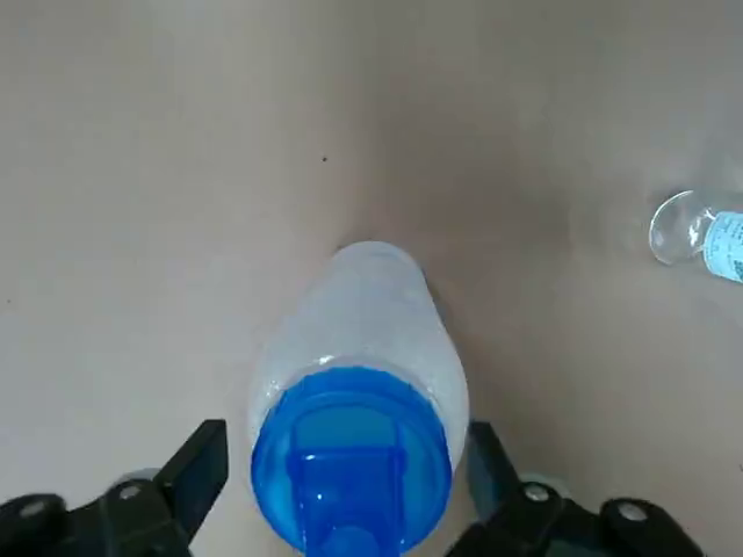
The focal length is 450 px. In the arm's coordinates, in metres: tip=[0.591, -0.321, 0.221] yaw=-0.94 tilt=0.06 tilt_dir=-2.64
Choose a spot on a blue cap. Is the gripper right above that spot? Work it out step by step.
Blue cap: pixel (348, 457)
Where the gripper would land: (349, 430)
Error right in the picture ≈ 0.003 m
Error up in the picture ≈ 0.010 m, after correcting for the viewing angle (in raw pixels, the point is below the landing spot)
Picture right, in the arm's axes = (cos(yaw), sin(yaw)) = (cos(-0.94), sin(-0.94)) = (0.590, -0.808)
Picture up, in the arm's axes = (-sin(yaw), cos(yaw)) = (0.808, 0.590)
Move = error right * picture right + error up * picture up = 0.003 * (0.590, -0.808) + 0.010 * (0.808, 0.590) = (0.010, 0.003) m
New position = tip + move = (0.591, -0.321) + (0.010, 0.003) = (0.601, -0.318) m
Distance to move = sqrt(0.010^2 + 0.003^2) = 0.010 m
Lined up (within 0.02 m)? 0.010 < 0.02, so yes
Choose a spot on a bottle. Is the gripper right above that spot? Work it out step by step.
Bottle: pixel (362, 331)
Where the gripper would land: (349, 430)
Error right in the picture ≈ 0.004 m
Error up in the picture ≈ 0.033 m
Picture right, in the arm's axes = (cos(yaw), sin(yaw)) = (cos(-0.94), sin(-0.94)) = (0.590, -0.808)
Picture up, in the arm's axes = (-sin(yaw), cos(yaw)) = (0.808, 0.590)
Move = error right * picture right + error up * picture up = 0.004 * (0.590, -0.808) + 0.033 * (0.808, 0.590) = (0.029, 0.016) m
New position = tip + move = (0.591, -0.321) + (0.029, 0.016) = (0.620, -0.305) m
Distance to move = sqrt(0.029^2 + 0.016^2) = 0.033 m
Lined up (within 0.02 m)? 0.033 >= 0.02, so no
